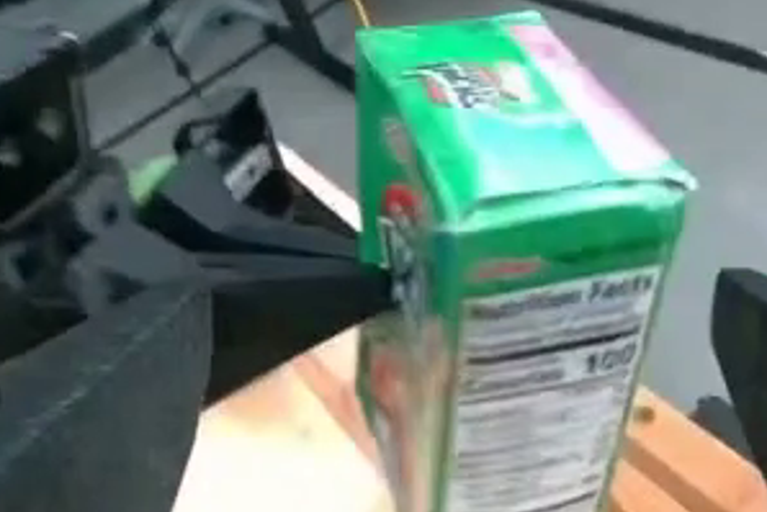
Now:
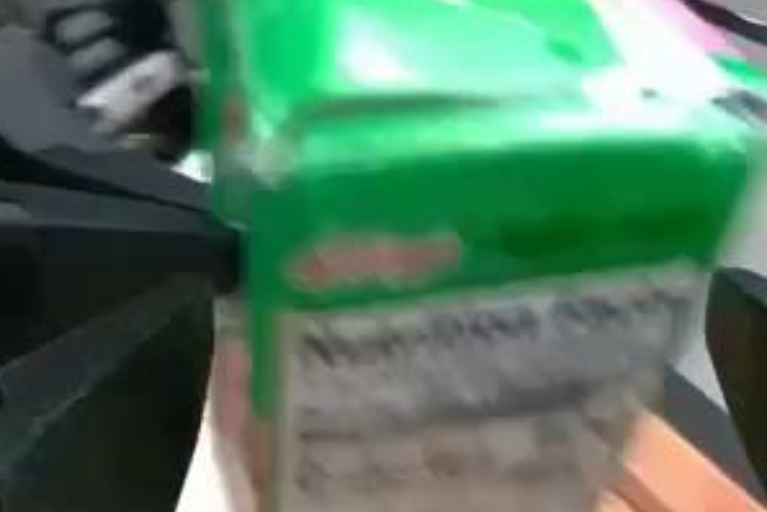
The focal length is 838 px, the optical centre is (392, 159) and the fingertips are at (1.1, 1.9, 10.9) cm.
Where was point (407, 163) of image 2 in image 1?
[519, 224]
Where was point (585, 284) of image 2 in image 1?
[602, 275]
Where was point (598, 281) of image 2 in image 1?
[608, 274]
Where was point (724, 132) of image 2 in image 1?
[661, 198]
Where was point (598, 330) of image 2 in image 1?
[608, 298]
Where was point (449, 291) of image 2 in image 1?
[539, 282]
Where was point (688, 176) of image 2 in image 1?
[645, 221]
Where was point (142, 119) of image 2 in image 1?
[253, 192]
